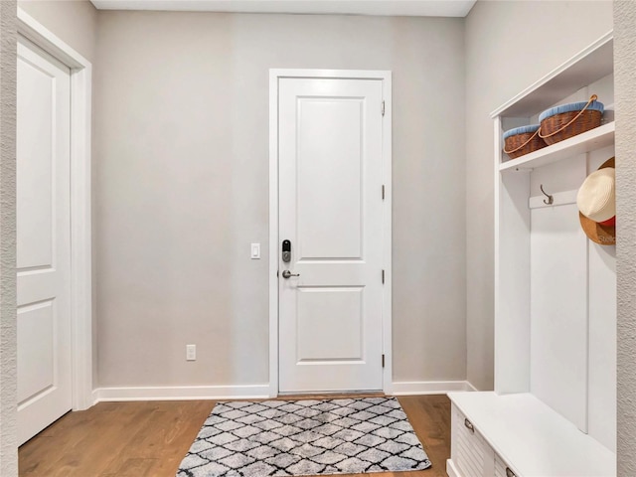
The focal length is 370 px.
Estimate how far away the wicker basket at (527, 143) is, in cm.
164.9
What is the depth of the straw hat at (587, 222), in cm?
129.5
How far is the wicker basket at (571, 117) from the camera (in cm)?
136.3
